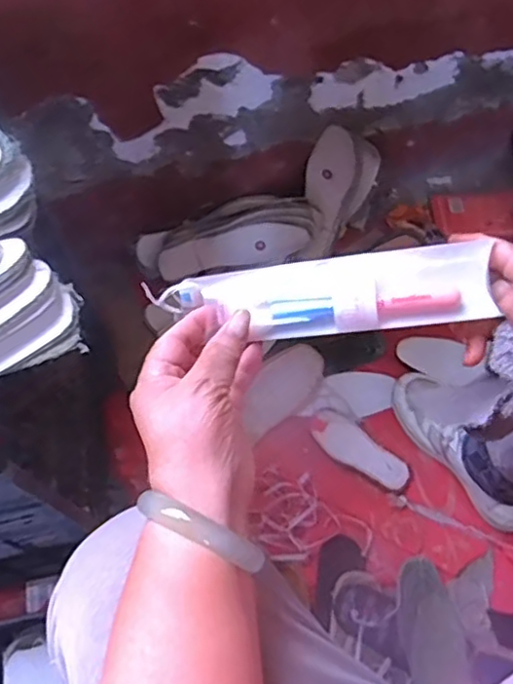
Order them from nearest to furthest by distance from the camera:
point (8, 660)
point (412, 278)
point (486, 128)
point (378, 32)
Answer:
point (412, 278), point (8, 660), point (378, 32), point (486, 128)

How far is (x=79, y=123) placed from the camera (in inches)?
29.94

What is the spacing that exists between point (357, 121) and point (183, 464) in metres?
0.72

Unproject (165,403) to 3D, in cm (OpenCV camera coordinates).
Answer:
(-4.9, 3.3, 35.0)

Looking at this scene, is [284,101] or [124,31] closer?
[124,31]

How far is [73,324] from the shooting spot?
0.42 metres

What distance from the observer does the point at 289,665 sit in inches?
14.98

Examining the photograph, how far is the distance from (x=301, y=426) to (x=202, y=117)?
43.1 centimetres

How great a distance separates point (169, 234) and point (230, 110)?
21.9cm

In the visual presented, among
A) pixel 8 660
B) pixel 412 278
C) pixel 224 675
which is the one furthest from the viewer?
pixel 8 660

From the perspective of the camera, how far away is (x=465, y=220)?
1.06 meters

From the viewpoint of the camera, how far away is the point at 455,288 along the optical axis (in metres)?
0.37

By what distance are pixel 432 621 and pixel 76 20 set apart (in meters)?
0.78

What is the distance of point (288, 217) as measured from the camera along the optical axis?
937 millimetres

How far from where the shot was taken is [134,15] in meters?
0.66

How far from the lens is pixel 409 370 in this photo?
912 mm

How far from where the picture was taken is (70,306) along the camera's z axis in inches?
16.87

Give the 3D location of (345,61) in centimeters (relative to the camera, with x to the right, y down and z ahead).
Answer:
(11.6, -36.2, 80.0)

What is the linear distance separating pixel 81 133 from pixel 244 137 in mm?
218

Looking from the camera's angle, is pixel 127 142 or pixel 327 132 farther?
pixel 327 132

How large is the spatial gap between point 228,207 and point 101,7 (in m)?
0.35

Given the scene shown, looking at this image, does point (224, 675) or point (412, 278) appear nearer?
point (224, 675)

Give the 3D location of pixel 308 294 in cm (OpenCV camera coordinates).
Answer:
(3.3, -3.0, 38.9)
